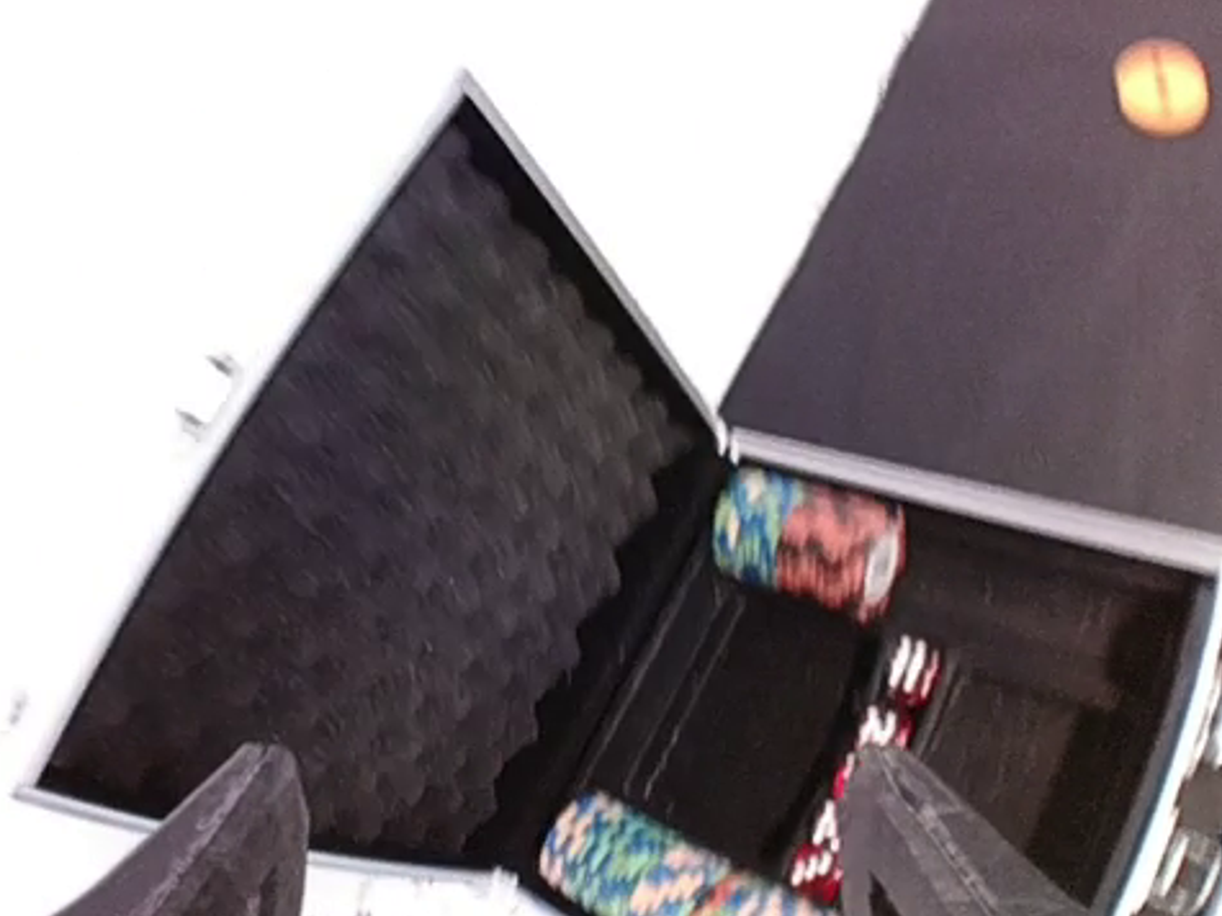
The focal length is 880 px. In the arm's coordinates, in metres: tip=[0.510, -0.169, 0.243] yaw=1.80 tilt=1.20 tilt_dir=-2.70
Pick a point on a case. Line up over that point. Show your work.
Case: at (436, 577)
Going straight down, the gripper lands at: (906, 881)
Gap right in the image ≈ -0.102 m
Gap up in the image ≈ 0.092 m
Image right, in the arm's axes = (cos(yaw), sin(yaw)) = (cos(1.80), sin(1.80)) = (-0.227, 0.974)
Image up, in the arm's axes = (-sin(yaw), cos(yaw)) = (-0.974, -0.227)
Move = gap right × image right + gap up × image up = -0.102 × (-0.227, 0.974) + 0.092 × (-0.974, -0.227) = (-0.066, -0.120) m
Target = tip + move = (0.510, -0.169) + (-0.066, -0.120) = (0.444, -0.289) m
Distance to move = √((-0.066)² + (-0.120)²) = 0.137 m
Lined up before moving (within 0.02 m)? 0.137 ≥ 0.02, so no
